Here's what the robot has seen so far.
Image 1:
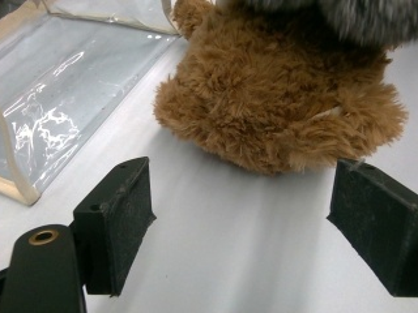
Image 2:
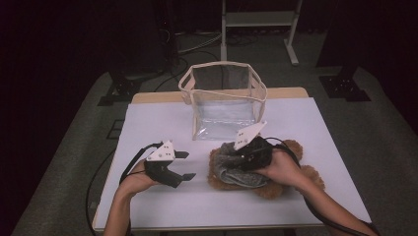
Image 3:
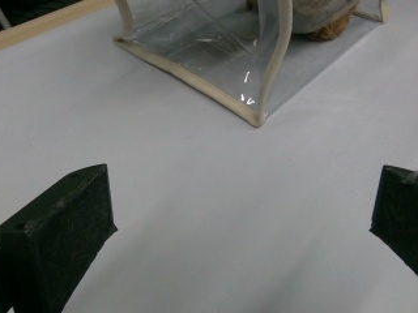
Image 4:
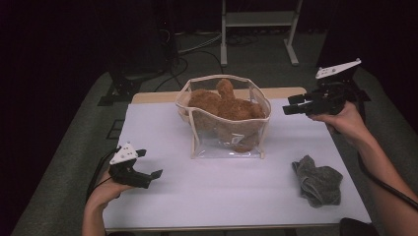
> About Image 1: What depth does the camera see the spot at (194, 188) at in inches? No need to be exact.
The camera's distance to the spot at (194, 188) comes out to 8 in.
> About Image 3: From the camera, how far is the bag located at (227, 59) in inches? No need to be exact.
The distance from the camera to the bag located at (227, 59) is 12 in.
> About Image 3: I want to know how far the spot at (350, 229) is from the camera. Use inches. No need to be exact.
The spot at (350, 229) sits 7 in from the camera.
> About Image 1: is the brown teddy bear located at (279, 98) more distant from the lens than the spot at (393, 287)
yes
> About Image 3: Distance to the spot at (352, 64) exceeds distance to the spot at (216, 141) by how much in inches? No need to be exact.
The depth offset of the spot at (352, 64) relative to the spot at (216, 141) is 2 in.
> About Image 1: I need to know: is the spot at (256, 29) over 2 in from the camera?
yes
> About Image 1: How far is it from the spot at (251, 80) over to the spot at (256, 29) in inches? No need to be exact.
Measured point to point, the spot at (251, 80) and the spot at (256, 29) are 1 in apart.
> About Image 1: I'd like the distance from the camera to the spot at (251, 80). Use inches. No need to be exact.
By my estimate, the spot at (251, 80) is 6 in from the camera.
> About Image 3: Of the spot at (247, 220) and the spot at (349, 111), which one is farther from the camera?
When the spot at (349, 111) and the spot at (247, 220) are compared by camera distance, the farther is the spot at (349, 111).
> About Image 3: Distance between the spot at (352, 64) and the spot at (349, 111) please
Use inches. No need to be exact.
distance from the spot at (352, 64) to the spot at (349, 111) is roughly 3 in
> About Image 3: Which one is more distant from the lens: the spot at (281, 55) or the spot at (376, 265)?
Out of the spot at (281, 55) and the spot at (376, 265), the one further from the camera is the spot at (281, 55).
